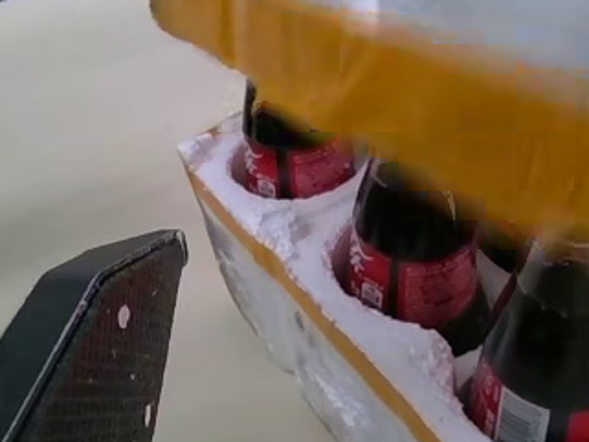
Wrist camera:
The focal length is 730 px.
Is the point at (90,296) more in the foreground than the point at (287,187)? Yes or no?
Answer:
yes
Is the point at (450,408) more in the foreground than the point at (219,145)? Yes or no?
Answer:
yes
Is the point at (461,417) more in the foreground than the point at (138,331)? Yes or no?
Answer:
no
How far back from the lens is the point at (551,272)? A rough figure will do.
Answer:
Around 20 cm.
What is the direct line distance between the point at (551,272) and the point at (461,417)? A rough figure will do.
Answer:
About 6 cm apart.
